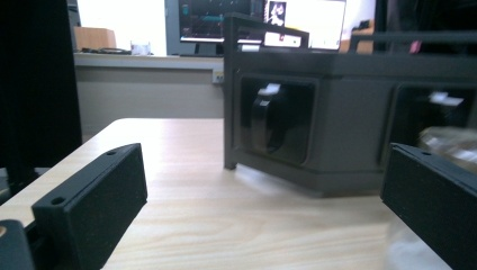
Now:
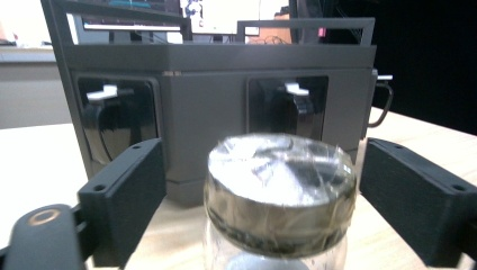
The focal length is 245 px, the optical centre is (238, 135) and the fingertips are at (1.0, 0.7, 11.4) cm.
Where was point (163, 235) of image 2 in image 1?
[302, 216]
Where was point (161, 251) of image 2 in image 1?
[303, 228]
